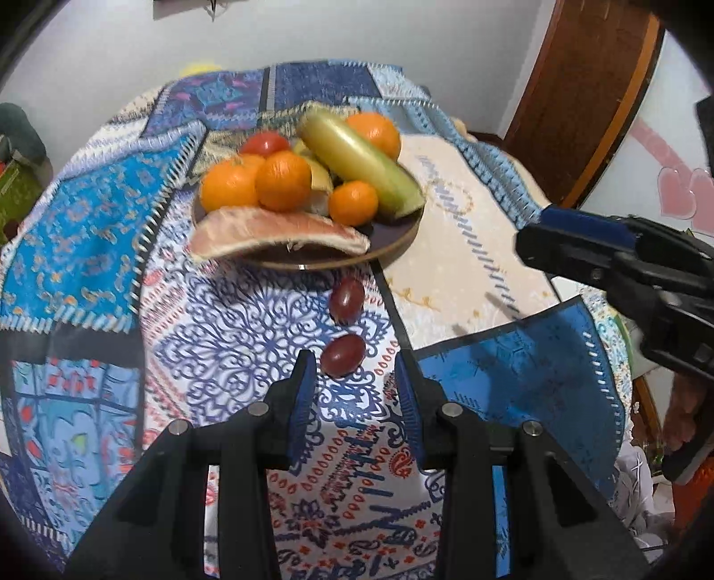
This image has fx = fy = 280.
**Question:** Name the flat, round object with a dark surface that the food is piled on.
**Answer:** It is a plate.

**Question:** Find the depth of the tomato near (265, 142). Tell me briefly.
**Answer:** Somewhere near 202 millimetres.

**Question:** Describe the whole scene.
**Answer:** A plate of assorted fruit sits on a surface covered with a colorful patchwork cloth, with small dark red oval items lying in front of it. Black gripper fingers reach in from the bottom, and another black gripper is visible on the right. A pale wall and a brown wooden door are in the background.

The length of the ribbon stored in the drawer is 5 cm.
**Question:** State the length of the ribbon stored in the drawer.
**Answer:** The ribbon is 5 cm long.

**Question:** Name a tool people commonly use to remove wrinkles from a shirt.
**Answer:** A clothes iron

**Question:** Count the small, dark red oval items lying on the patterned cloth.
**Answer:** There are two of them.

**Question:** Checking: how far is the pomelo segment near (277, 232) from my camera right now? Tell me briefly.
**Answer:** Around 149 millimetres.

**Question:** Give the depth of the brown plate near (395, 245) relative to the camera. Answer in a sentence.
**Answer:** Its depth is about 179 millimetres.

**Question:** Estimate how far the tomato near (265, 142) lies from the spot at (483, 194) in the physical scene. Tell me briefly.
**Answer:** ~233 millimetres

